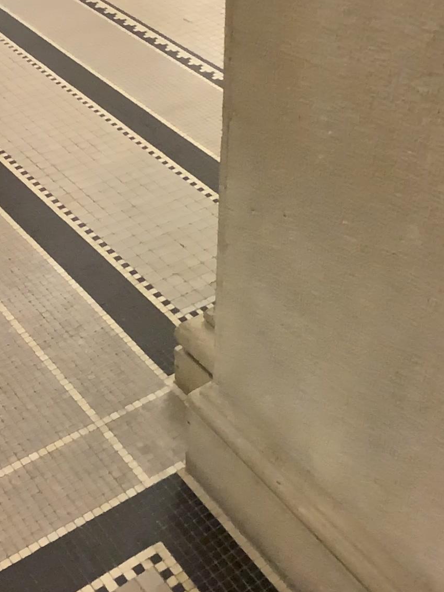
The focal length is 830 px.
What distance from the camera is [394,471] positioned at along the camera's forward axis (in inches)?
48.0

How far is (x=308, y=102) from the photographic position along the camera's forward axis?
42.2 inches

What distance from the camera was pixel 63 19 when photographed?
3744 mm

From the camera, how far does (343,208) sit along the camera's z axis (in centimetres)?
110

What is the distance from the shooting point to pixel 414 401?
3.69ft

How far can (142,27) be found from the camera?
3.69m

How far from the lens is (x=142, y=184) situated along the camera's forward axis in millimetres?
2662

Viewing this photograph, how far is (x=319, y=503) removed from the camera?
141cm

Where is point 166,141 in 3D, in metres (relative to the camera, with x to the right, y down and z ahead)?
(-0.19, -0.54, 2.88)

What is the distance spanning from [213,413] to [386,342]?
56 centimetres

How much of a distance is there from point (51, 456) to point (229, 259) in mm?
692

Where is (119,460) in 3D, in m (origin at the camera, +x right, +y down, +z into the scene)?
(-0.22, 0.35, 1.79)

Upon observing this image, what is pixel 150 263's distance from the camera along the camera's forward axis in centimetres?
232

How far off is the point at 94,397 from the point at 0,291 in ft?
1.59

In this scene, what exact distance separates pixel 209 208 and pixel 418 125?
169cm

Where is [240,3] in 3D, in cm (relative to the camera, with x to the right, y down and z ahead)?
(2, -39, 110)
